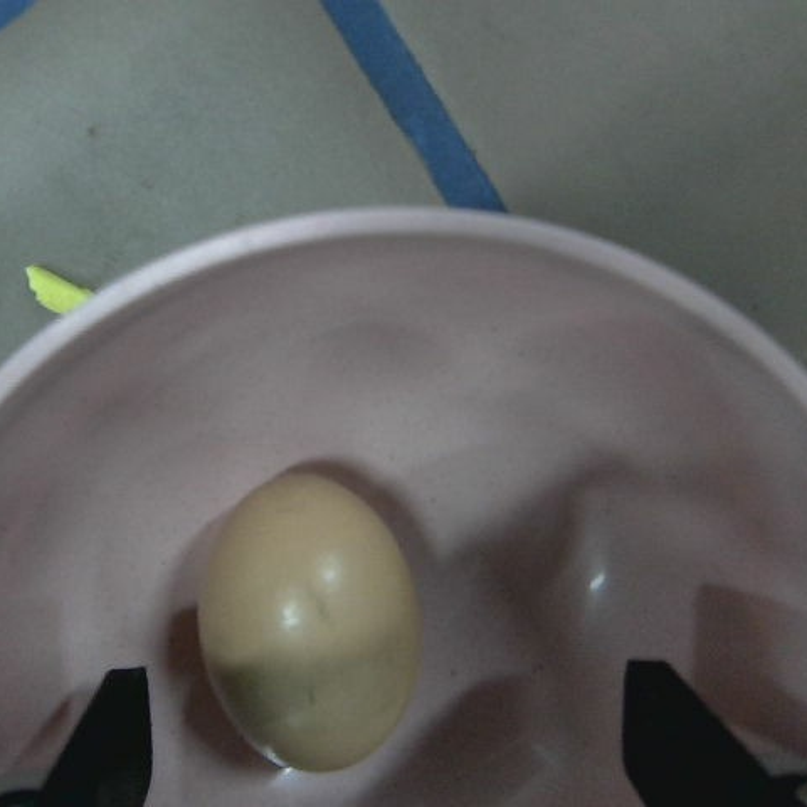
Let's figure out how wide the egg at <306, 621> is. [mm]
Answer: 42 millimetres.
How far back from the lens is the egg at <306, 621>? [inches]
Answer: 5.6 inches.
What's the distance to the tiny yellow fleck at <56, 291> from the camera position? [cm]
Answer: 16.5 centimetres.
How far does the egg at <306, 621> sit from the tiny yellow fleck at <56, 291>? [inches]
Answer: 3.4 inches.
